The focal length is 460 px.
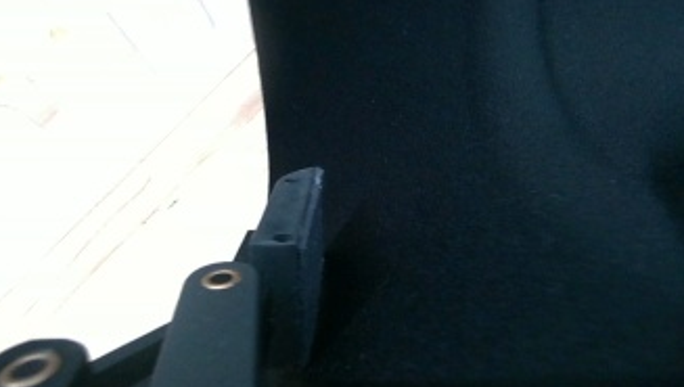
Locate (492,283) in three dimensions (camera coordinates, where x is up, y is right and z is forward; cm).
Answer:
(-1.6, 2.7, 8.0)

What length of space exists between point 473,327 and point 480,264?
0.53 inches

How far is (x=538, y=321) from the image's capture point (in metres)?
0.074

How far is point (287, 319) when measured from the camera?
0.065m

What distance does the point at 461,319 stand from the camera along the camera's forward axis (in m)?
0.076

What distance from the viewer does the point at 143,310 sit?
0.195m

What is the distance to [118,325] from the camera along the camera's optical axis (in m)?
0.187

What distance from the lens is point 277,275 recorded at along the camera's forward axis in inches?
2.47

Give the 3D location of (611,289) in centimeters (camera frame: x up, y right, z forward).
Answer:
(-1.6, 4.6, 7.7)

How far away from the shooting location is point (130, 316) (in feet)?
0.628

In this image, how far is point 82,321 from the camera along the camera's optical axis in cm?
18.6

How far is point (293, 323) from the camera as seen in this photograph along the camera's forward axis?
0.066 m

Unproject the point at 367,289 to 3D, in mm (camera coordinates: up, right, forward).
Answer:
(-17, 5, 82)
